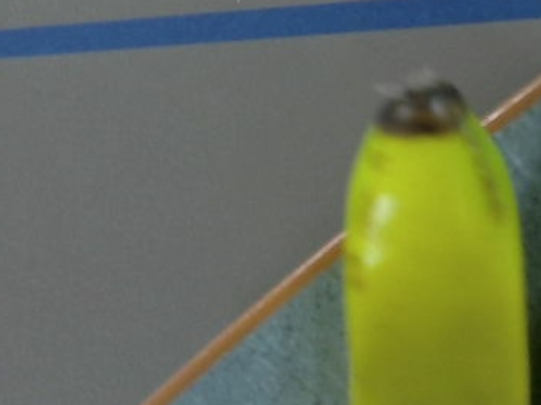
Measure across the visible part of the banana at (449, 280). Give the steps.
Actual size ≈ 3.7 cm
Edge pixels: (344, 284), (525, 278)
Size in the image = √((525 - 344)² + (284 - 278)²) = 181 px
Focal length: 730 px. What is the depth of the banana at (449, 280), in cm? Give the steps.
Depth = focal length × actual size / size in the image = 730 × 3.7 / 181 = 14.9 cm
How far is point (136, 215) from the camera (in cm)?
24.3
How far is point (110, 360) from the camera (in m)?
0.241
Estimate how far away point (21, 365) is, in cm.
24.6
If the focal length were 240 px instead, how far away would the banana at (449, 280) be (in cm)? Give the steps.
Depth = focal length × actual size / size in the image = 240 × 3.7 / 181 = 4.9 cm
